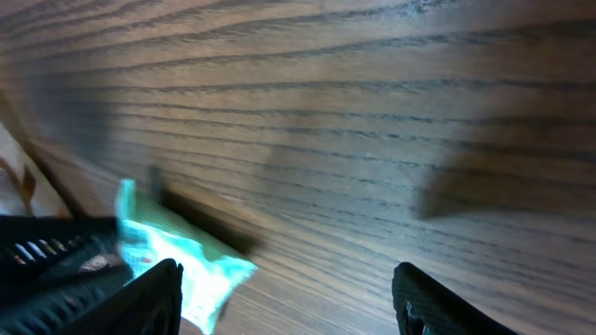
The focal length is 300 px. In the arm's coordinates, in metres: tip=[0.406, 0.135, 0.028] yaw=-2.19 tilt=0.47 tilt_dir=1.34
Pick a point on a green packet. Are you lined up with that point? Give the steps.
Green packet: at (160, 237)
Spot straight below the gripper: (332, 209)
Offset right in the image ≈ -0.081 m
Offset up in the image ≈ -0.033 m
Image right, in the arm's axes = (cos(yaw), sin(yaw)) = (cos(-2.19), sin(-2.19)) = (-0.580, -0.814)
Image up, in the arm's axes = (-sin(yaw), cos(yaw)) = (0.814, -0.580)
Move = offset right × image right + offset up × image up = -0.081 × (-0.580, -0.814) + (-0.033) × (0.814, -0.580) = (0.020, 0.085) m
Goal = tip + move = (0.406, 0.135) + (0.020, 0.085) = (0.426, 0.220) m
Distance to move = √(0.020² + 0.085²) = 0.087 m
Lined up (within 0.02 m)? 0.087 ≥ 0.02, so no
